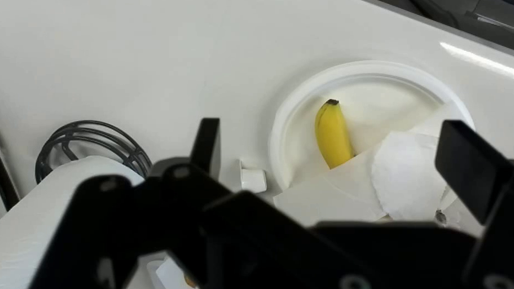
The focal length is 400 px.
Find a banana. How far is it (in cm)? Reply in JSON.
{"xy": [333, 135], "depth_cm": 44.5}
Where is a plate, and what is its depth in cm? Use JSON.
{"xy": [364, 69], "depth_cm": 42.3}
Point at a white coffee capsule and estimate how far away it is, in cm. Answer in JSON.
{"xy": [254, 180], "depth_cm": 49.5}
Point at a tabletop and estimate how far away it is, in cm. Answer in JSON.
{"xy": [116, 9], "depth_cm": 46.6}
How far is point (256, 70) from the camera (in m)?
0.462
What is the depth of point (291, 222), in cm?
8.9
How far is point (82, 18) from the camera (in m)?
0.478
